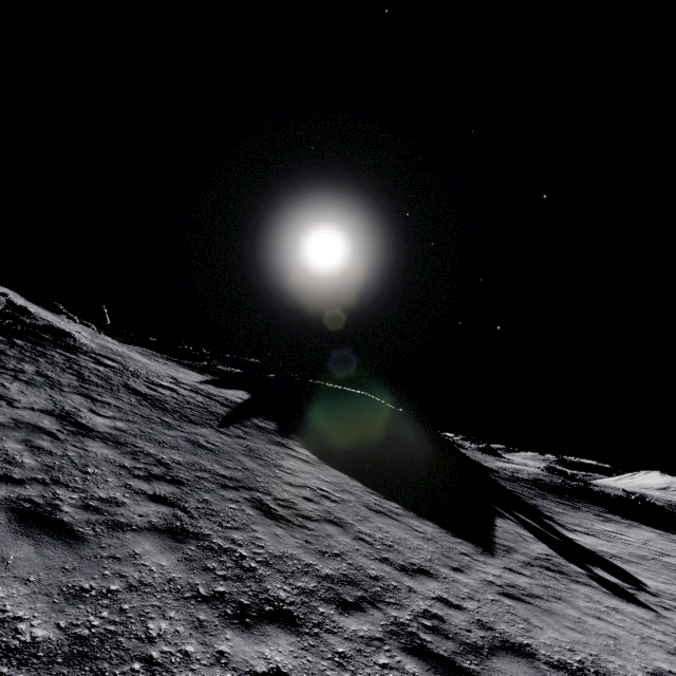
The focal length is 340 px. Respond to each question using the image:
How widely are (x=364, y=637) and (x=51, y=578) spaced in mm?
4026

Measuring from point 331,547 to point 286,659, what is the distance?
10.6 ft

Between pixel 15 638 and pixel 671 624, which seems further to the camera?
pixel 671 624

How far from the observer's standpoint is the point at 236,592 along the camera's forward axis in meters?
4.75

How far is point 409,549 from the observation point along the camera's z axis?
8359 mm

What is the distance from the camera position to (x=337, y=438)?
2181cm

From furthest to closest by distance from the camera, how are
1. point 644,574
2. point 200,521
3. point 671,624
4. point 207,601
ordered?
point 644,574, point 671,624, point 200,521, point 207,601

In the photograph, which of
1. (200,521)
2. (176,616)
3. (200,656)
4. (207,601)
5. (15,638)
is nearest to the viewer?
(15,638)

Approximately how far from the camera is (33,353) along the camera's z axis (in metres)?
14.9

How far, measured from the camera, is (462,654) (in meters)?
5.00

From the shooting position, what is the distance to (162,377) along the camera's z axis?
68.8 ft

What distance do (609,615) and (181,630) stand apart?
10.0 m

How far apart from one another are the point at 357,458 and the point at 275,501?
387 inches

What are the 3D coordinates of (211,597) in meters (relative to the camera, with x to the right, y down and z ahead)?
(-1.68, 3.44, 4.49)

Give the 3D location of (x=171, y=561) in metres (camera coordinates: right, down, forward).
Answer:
(-2.41, 3.24, 4.90)

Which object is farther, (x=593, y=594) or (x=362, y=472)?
(x=362, y=472)

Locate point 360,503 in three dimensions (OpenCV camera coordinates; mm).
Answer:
(716, 5215, 10664)

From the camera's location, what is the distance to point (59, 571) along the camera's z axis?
13.2 ft

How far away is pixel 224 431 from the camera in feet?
44.1

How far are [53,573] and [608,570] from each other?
16629 millimetres

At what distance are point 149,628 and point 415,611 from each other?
424 cm

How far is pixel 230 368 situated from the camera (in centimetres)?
4712

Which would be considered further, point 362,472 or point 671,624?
point 362,472
